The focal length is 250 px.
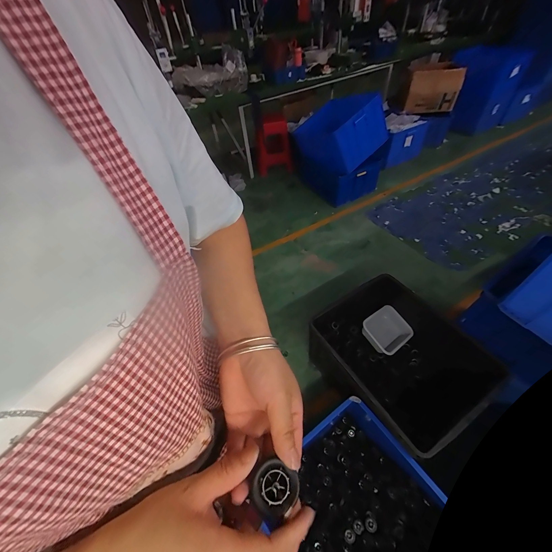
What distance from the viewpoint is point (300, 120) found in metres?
2.507

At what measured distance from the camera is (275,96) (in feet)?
7.144

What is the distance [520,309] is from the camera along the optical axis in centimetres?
73.7

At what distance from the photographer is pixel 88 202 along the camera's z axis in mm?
128

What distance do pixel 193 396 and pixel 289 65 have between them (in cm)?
260.6

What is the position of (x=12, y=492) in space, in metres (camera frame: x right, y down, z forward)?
(-0.112, 0.092, 0.107)

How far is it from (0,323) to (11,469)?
0.060 metres

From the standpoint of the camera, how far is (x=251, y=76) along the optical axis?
6.599ft

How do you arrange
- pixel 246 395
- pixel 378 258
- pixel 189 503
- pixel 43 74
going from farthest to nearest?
pixel 378 258 > pixel 246 395 > pixel 189 503 > pixel 43 74

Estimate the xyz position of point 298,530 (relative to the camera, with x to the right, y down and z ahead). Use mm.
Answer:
(16, 185, 182)

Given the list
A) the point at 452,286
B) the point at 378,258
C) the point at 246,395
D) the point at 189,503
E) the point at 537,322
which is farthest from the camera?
the point at 378,258

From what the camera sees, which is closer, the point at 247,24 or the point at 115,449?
the point at 115,449

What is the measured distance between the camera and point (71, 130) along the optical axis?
0.405 feet

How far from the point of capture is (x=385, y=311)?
47.14 inches

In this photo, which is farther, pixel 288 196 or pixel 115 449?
pixel 288 196

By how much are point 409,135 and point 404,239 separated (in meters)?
1.089

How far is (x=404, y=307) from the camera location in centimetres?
113.9

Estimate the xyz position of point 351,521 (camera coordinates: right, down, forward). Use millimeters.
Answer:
(239, 776, 792)

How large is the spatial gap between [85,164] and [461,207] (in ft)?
7.637

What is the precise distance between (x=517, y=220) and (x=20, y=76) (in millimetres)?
2303

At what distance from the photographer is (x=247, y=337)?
241 millimetres

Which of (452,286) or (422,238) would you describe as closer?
(452,286)
